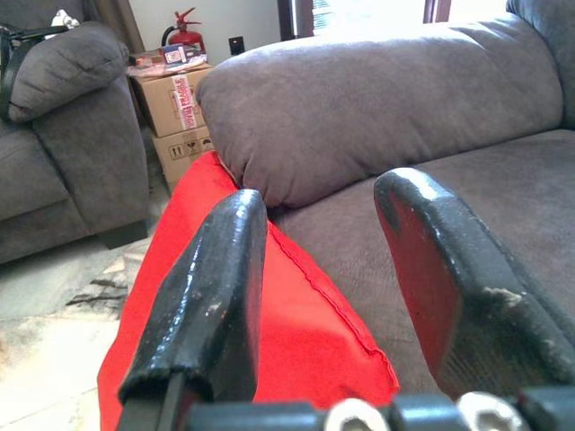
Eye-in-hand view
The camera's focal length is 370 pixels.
**Looking at this photo, what's the depth of the surface at (366, 237)? No need to be exact.**
38 cm

**Checking: how far is the surface at (352, 241) from my camera right now? No need to be exact.**
38 cm

**At what distance from the camera does the surface at (118, 172) appear? No need to be exact.**
94 cm

**need distance the surface at (27, 345) to the surface at (118, 172)
No need to be exact.**
45 cm

**depth from camera for the surface at (27, 345)
No need to be exact.**
83 cm

**Depth of the surface at (526, 48) from the viewer? No need to be exact.**
58 cm

**Could you tell me how far apart the surface at (526, 48) and the surface at (132, 311) really are? No need to be exact.**
73 cm

**How far from the camera would you say the surface at (49, 348) is? No need to be exact.**
82 cm

